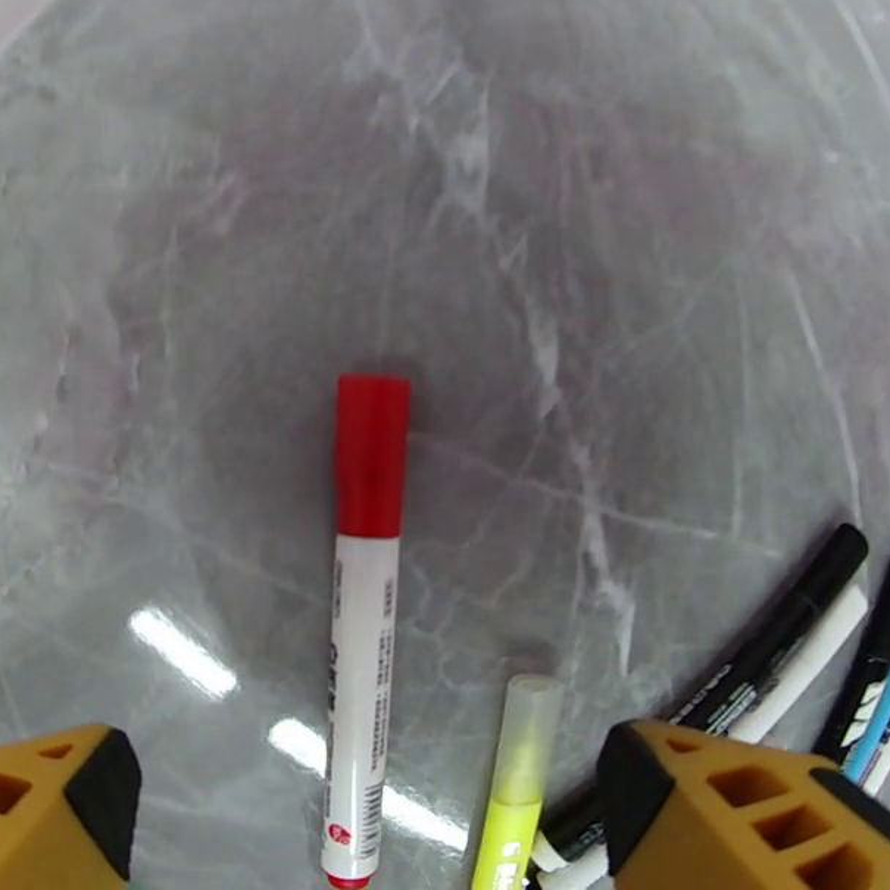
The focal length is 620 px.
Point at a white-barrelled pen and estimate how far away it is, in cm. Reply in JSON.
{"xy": [359, 687], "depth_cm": 14.4}
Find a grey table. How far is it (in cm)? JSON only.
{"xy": [621, 259], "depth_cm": 15.7}
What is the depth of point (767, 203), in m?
0.157
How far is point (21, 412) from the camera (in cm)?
15.6
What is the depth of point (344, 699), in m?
0.145
